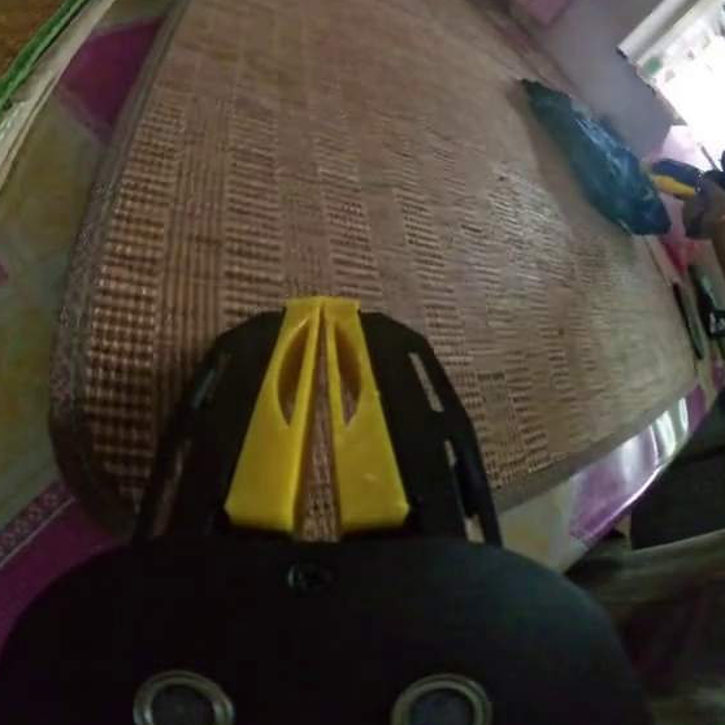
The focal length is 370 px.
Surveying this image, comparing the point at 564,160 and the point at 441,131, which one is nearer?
the point at 441,131

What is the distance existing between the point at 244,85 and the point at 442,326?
301mm

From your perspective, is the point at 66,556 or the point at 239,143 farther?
the point at 239,143

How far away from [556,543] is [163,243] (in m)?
0.45

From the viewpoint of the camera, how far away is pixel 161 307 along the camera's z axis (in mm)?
199

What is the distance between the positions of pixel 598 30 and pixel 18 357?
253.7cm

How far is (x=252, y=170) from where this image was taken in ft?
0.85

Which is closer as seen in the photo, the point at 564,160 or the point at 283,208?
the point at 283,208

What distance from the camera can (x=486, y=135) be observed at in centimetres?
50.2

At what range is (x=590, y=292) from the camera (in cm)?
50.1

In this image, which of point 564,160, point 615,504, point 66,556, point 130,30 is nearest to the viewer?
point 66,556

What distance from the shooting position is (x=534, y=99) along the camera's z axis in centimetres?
72.9

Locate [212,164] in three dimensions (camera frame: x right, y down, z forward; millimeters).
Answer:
(-115, -151, 242)

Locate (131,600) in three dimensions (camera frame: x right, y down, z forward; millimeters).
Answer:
(-34, 39, 45)

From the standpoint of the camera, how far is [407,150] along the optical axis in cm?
37.4

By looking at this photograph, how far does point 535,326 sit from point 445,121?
315mm

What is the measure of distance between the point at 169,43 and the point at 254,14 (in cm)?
16.1

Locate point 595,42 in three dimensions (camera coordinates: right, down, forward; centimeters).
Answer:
(134.6, -162.7, 127.1)

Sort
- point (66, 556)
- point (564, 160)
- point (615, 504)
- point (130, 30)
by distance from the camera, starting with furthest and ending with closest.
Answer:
point (564, 160) → point (615, 504) → point (130, 30) → point (66, 556)

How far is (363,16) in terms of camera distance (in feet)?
1.55

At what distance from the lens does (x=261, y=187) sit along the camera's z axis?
10.26 inches

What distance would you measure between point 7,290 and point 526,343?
1.480 ft

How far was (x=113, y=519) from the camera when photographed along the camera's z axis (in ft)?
0.52
